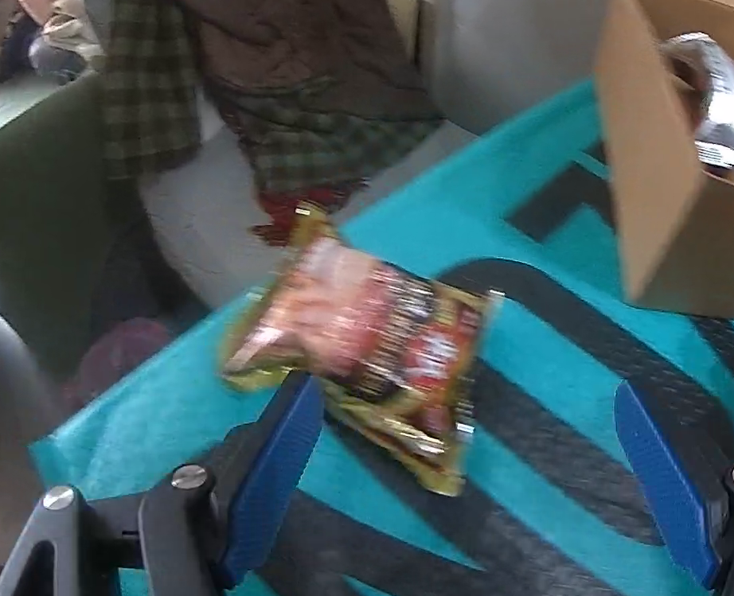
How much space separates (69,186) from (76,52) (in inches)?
22.19

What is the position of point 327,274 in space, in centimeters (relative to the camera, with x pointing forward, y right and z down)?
(18.3, -1.5, -0.9)

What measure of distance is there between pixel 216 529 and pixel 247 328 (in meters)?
0.111

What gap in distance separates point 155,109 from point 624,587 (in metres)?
0.633

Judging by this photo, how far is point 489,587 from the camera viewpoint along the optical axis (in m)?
0.152

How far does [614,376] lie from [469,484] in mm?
80

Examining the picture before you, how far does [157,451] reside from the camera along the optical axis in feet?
0.587

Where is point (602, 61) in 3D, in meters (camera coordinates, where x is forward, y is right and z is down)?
(0.299, 0.169, -0.174)

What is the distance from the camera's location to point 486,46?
2.480 feet

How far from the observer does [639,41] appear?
0.208 meters

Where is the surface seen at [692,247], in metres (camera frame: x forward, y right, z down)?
(0.168, 0.132, -0.019)

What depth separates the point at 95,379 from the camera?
77.2 centimetres

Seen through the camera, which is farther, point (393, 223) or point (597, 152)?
point (597, 152)

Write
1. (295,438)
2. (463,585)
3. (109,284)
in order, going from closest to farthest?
(295,438) < (463,585) < (109,284)

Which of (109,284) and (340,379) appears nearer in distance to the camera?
(340,379)

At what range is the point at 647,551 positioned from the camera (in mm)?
148

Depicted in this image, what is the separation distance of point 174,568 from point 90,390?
2.791 ft

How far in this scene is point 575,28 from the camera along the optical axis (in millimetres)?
604

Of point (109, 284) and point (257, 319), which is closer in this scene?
point (257, 319)

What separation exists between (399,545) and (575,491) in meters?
0.071

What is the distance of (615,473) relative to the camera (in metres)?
0.169

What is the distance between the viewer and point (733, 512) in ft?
0.199

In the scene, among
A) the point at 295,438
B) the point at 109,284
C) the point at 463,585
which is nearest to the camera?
the point at 295,438
